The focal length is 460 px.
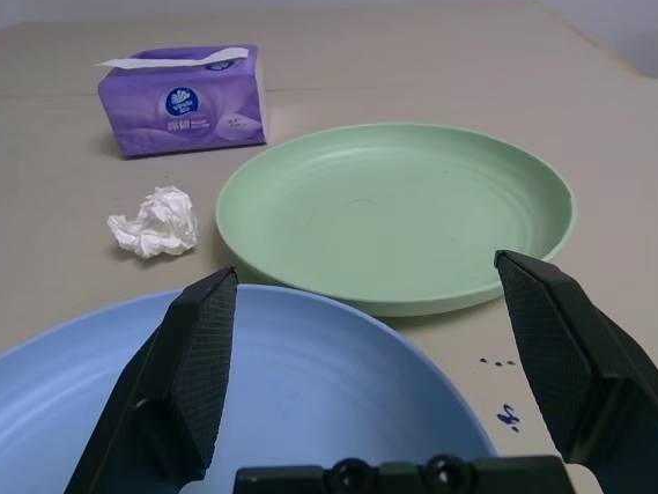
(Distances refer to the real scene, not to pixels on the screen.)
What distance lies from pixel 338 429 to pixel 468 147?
0.225 meters

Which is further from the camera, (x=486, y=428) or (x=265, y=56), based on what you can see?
(x=265, y=56)

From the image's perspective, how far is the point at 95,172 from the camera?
1.133ft

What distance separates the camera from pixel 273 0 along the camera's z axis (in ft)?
2.918

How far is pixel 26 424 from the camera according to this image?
0.173 metres

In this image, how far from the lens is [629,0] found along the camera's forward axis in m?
0.824

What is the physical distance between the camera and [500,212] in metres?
0.271

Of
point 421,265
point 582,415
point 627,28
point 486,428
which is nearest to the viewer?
point 582,415

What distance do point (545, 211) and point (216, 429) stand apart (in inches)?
8.86

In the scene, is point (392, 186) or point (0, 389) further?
point (392, 186)

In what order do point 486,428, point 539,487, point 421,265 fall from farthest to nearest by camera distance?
1. point 421,265
2. point 486,428
3. point 539,487

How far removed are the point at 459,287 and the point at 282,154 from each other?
0.158 meters

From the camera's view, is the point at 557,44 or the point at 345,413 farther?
the point at 557,44

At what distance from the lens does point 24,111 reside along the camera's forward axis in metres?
0.449

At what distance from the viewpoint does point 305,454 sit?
6.38 inches

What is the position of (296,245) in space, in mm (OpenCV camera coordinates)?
(-18, -1, 259)

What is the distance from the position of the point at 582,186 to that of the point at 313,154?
0.185 metres

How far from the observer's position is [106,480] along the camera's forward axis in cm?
6.6

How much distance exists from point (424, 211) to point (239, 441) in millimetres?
175

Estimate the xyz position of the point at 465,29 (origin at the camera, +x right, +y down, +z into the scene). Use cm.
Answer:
(19.4, -30.9, 64.1)

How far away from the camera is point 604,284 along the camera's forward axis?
0.226 m

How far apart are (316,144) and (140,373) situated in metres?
0.270

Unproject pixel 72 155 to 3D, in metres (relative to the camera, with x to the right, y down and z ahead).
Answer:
(-0.209, -0.075, 0.370)
